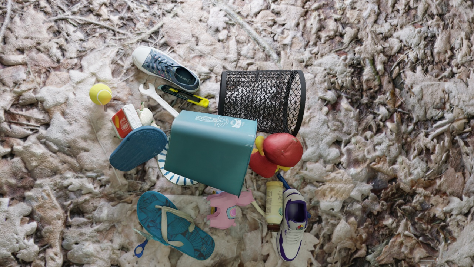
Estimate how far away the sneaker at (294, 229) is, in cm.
111.2
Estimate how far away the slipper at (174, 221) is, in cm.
106.0
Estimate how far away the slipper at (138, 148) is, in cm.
102.0
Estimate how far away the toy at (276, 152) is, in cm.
106.7
